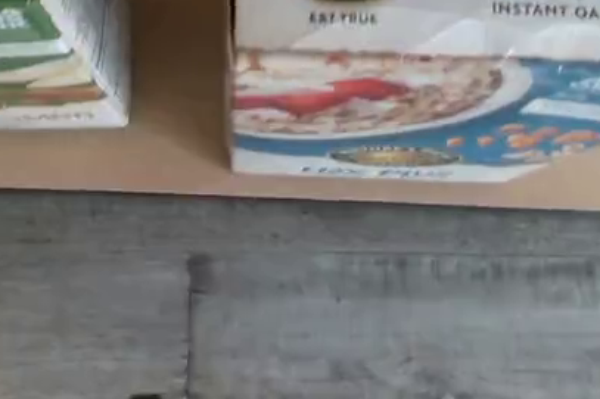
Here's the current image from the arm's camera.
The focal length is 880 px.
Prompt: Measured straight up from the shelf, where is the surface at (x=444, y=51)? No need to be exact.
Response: about 21 cm

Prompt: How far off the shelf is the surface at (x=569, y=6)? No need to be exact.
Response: about 21 cm

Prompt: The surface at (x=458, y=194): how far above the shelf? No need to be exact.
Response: about 0 cm

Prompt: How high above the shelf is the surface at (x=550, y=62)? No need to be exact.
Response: about 21 cm

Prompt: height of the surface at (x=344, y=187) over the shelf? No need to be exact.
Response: about 0 cm

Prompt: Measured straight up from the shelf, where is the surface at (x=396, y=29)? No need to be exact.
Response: about 21 cm

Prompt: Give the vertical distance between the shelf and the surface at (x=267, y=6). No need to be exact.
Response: about 21 cm

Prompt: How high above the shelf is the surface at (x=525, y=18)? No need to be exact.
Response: about 21 cm

